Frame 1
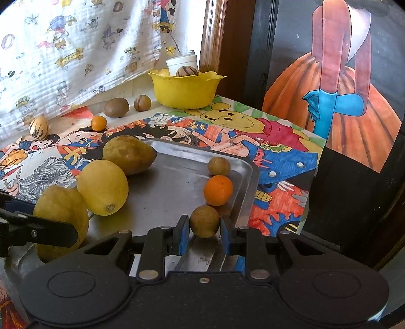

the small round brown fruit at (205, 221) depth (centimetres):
13.6
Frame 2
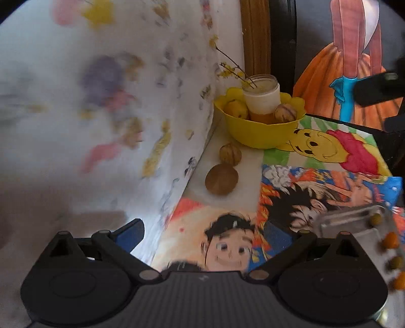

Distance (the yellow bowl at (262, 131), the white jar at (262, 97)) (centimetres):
7.1
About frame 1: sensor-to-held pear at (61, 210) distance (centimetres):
11.4
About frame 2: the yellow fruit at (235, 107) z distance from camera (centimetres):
38.9
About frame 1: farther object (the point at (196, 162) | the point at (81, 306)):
point at (196, 162)
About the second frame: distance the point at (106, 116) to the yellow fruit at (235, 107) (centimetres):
32.3
